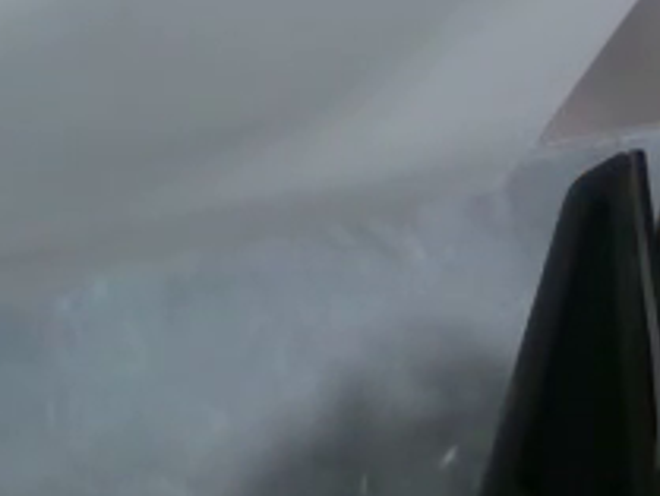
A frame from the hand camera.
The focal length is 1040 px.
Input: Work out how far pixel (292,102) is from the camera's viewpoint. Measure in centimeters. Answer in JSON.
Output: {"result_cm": 40.2}
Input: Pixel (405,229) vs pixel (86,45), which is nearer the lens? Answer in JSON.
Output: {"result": "pixel (86,45)"}
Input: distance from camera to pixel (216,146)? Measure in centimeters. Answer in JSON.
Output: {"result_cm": 44.2}
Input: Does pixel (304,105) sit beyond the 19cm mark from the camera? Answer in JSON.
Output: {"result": true}
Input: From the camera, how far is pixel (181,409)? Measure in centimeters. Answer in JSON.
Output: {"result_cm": 74.7}
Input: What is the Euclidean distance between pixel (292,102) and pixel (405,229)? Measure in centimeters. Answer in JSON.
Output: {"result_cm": 37.2}
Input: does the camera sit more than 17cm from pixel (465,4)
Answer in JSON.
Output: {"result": true}
